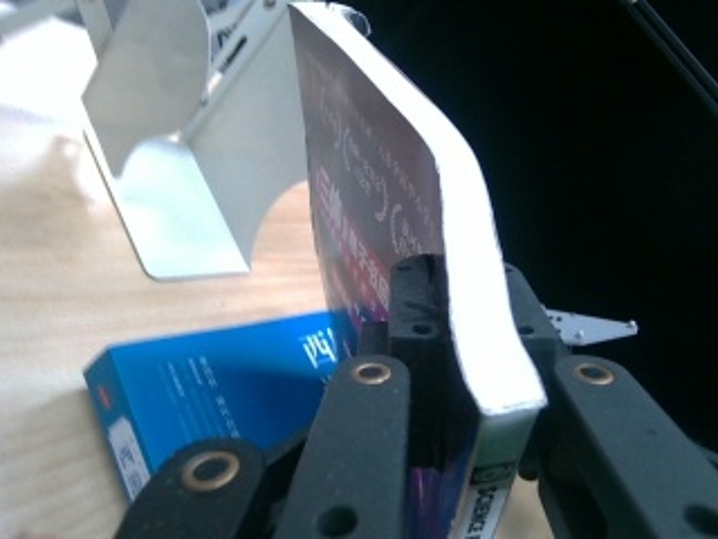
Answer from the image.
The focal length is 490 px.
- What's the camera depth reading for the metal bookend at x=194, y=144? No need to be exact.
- 17 inches
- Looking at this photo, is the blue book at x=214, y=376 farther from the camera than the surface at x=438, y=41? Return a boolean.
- False
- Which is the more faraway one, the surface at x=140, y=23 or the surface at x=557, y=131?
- The surface at x=557, y=131
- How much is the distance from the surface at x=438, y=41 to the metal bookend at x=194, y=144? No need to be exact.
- 47 inches
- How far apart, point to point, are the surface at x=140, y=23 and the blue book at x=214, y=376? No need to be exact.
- 9 inches
